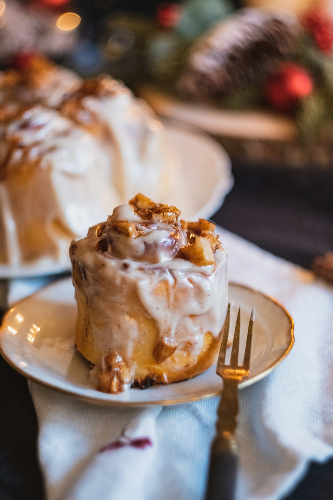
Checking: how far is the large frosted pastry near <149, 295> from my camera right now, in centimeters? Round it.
39 cm
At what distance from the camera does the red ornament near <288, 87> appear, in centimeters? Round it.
74 cm
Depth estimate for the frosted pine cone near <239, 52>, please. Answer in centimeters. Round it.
78 cm
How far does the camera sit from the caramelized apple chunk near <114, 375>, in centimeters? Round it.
39 cm
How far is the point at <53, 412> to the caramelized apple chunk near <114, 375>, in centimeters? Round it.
3 cm
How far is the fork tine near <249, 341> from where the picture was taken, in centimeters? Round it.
40 cm
